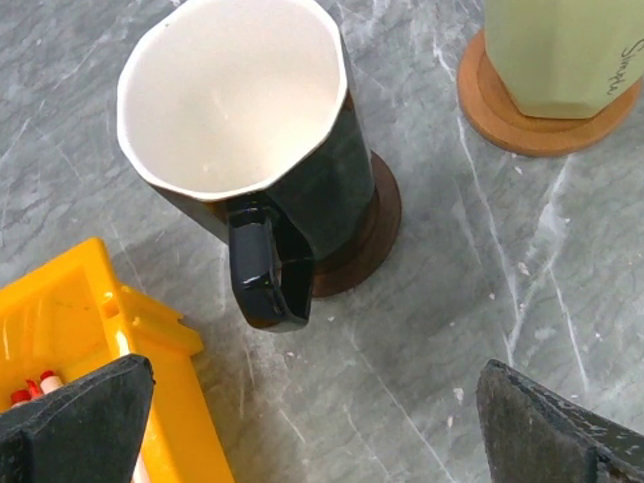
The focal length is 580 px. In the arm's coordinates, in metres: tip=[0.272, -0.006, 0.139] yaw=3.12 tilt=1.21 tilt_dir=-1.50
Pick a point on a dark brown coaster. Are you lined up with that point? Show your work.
Dark brown coaster: at (350, 267)
Spot straight below the gripper: (385, 419)
Offset right in the picture ≈ -0.015 m
Offset up in the picture ≈ 0.073 m
Picture right, in the arm's axes = (cos(yaw), sin(yaw)) = (cos(3.12), sin(3.12)) = (-1.000, 0.022)
Picture up, in the arm's axes = (-sin(yaw), cos(yaw)) = (-0.022, -1.000)
Move = offset right · picture right + offset up · picture up = -0.015 · (-1.000, 0.022) + 0.073 · (-0.022, -1.000) = (0.013, -0.073) m
Goal = tip + move = (0.272, -0.006) + (0.013, -0.073) = (0.285, -0.079) m
Length of the move = √(0.013² + (-0.073)²) = 0.074 m
Lined up (within 0.02 m)? 0.074 ≥ 0.02, so no
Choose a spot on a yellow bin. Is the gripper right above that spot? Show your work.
Yellow bin: at (67, 320)
Spot straight below the gripper: (385, 419)
Offset right in the picture ≈ -0.141 m
Offset up in the picture ≈ 0.042 m
Picture right, in the arm's axes = (cos(yaw), sin(yaw)) = (cos(3.12), sin(3.12)) = (-1.000, 0.022)
Picture up, in the arm's axes = (-sin(yaw), cos(yaw)) = (-0.022, -1.000)
Move = offset right · picture right + offset up · picture up = -0.141 · (-1.000, 0.022) + 0.042 · (-0.022, -1.000) = (0.140, -0.045) m
Goal = tip + move = (0.272, -0.006) + (0.140, -0.045) = (0.412, -0.051) m
Length of the move = √(0.140² + (-0.045)²) = 0.147 m
Lined up (within 0.02 m)? 0.147 ≥ 0.02, so no
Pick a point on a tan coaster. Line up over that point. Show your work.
Tan coaster: at (530, 135)
Spot straight below the gripper: (385, 419)
Offset right in the picture ≈ 0.076 m
Offset up in the picture ≈ 0.137 m
Picture right, in the arm's axes = (cos(yaw), sin(yaw)) = (cos(3.12), sin(3.12)) = (-1.000, 0.022)
Picture up, in the arm's axes = (-sin(yaw), cos(yaw)) = (-0.022, -1.000)
Move = offset right · picture right + offset up · picture up = 0.076 · (-1.000, 0.022) + 0.137 · (-0.022, -1.000) = (-0.079, -0.135) m
Goal = tip + move = (0.272, -0.006) + (-0.079, -0.135) = (0.193, -0.141) m
Length of the move = √((-0.079)² + (-0.135)²) = 0.156 m
Already lined up (within 0.02 m)? 0.156 ≥ 0.02, so no
